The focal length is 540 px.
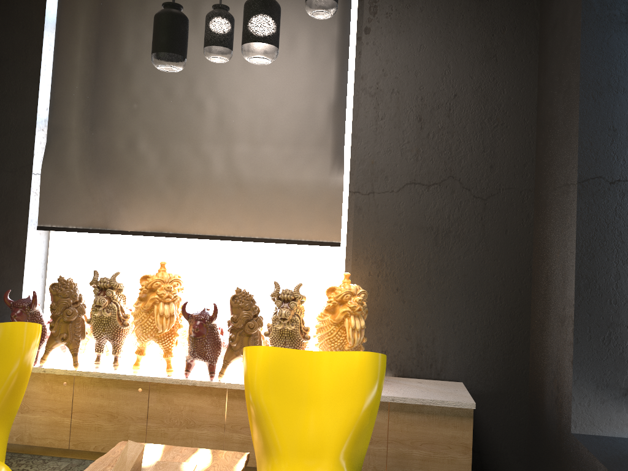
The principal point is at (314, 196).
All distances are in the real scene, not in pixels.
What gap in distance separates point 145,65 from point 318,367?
2.54m

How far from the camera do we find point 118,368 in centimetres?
321

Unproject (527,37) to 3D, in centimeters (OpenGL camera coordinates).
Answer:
(135, 100, -342)

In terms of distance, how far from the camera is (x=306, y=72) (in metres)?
3.77

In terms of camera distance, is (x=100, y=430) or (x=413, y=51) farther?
(x=413, y=51)

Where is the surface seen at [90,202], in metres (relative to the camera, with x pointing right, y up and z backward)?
(-1.59, -0.04, -3.86)

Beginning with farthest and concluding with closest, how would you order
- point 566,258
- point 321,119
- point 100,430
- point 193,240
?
point 193,240, point 321,119, point 100,430, point 566,258

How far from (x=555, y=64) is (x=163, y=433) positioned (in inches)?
121

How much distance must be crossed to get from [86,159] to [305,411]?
99.4 inches

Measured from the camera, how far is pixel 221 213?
148 inches

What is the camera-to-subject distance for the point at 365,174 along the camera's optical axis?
11.4ft

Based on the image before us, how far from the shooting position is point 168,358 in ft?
10.2

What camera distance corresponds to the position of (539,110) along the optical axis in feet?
10.9

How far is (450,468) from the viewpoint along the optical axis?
2.93 metres

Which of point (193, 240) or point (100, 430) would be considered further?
point (193, 240)

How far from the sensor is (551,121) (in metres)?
3.10

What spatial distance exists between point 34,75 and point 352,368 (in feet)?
10.4

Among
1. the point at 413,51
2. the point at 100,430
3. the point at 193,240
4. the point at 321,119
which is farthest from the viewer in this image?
the point at 193,240

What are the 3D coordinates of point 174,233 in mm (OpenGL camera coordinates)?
(-975, -260, -3790)

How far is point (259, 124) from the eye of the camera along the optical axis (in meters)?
3.78

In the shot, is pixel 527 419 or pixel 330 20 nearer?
pixel 527 419

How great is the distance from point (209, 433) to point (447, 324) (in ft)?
5.08

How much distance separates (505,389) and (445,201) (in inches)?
47.2
